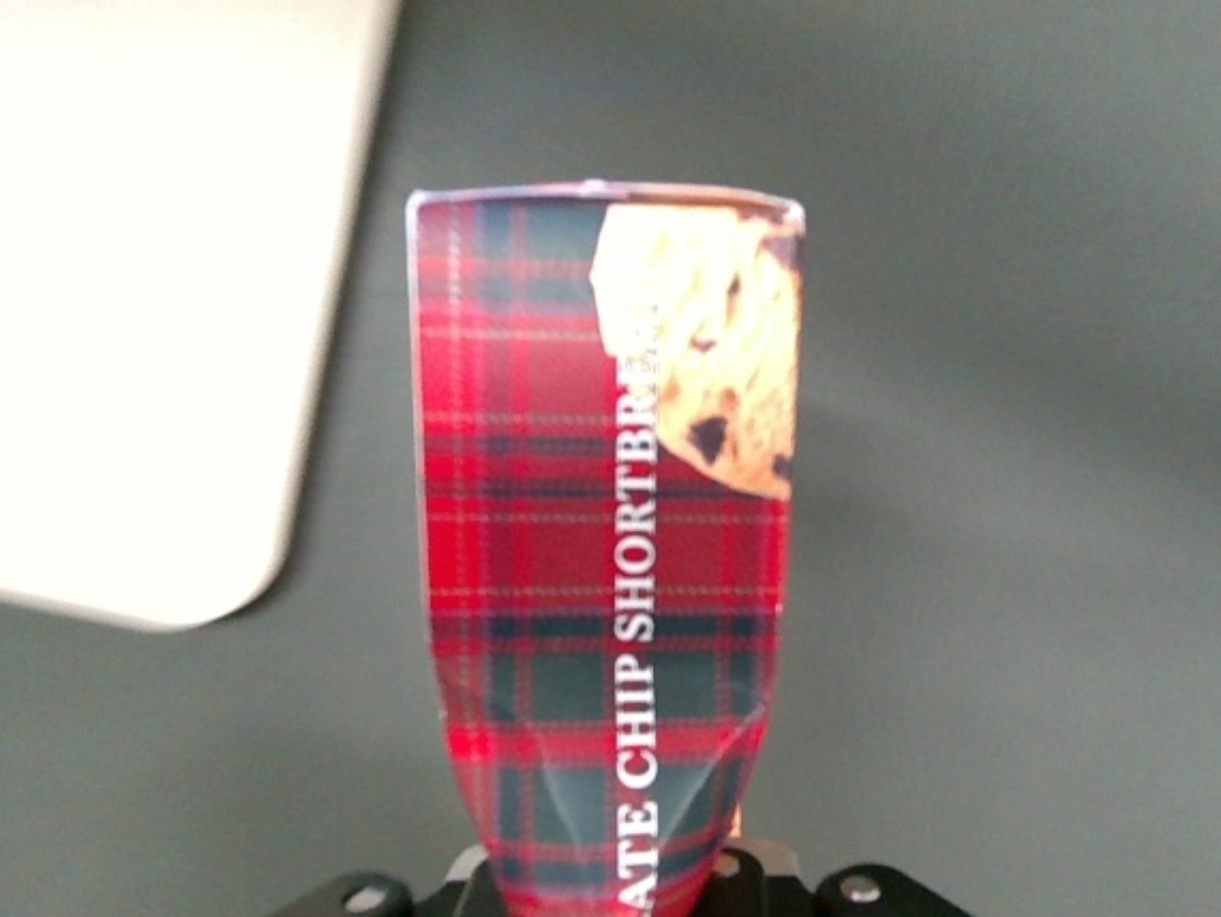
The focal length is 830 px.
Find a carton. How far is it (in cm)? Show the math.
Position in the image: (609, 558)
Opposite edges: (427, 604), (782, 604)
Size in the image = 782 − 427 = 355 px
Actual size ≈ 3.6 cm
Distance from the camera = focal length × actual size ÷ size in the image = 830 × 3.6 ÷ 355 = 8.4 cm
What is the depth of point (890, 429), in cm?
28.8
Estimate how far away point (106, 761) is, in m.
0.275
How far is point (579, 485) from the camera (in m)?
0.083
